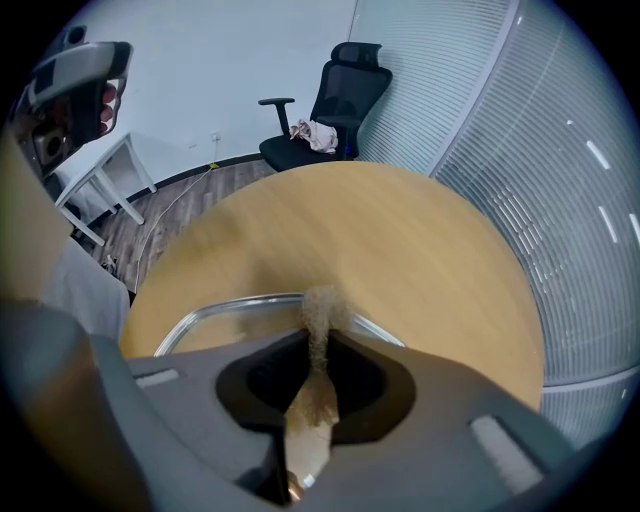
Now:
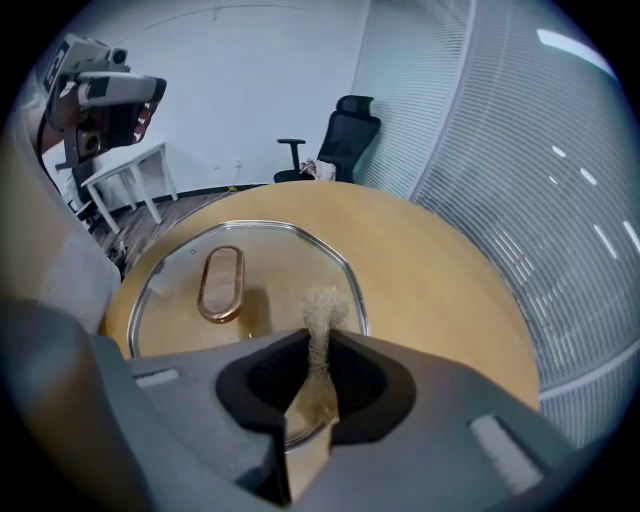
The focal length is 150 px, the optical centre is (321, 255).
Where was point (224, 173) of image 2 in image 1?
[201, 150]
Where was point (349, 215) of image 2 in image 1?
[393, 236]
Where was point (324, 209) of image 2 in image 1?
[355, 230]
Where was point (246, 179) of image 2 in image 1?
[227, 152]
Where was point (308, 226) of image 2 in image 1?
[339, 282]
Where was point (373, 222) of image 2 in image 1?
[424, 244]
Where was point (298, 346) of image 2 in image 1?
on the gripper
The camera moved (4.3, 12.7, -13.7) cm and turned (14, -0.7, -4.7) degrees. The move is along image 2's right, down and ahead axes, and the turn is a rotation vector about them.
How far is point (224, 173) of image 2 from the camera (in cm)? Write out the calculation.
In image 1: (201, 150)
Lens distortion: too large to triangulate
Depth: about 152.2 cm
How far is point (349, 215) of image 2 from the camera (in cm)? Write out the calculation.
In image 1: (393, 236)
Lens distortion: small
Corrected for the turn = (393, 236) rotated by (-14, 0.7, 4.7) degrees = (395, 279)
Parallax in y = 279 - 215 = 64 px
Pixels from centre = 279 - 255 = 24 px
Depth = (focal length * move down - pixels from centre * move ahead) / parallax = (150 * 12.7 - 24 * (-13.7)) / 64 = (1905 - (-328.8)) / 64 = 2233.8 / 64 = 34.9 cm
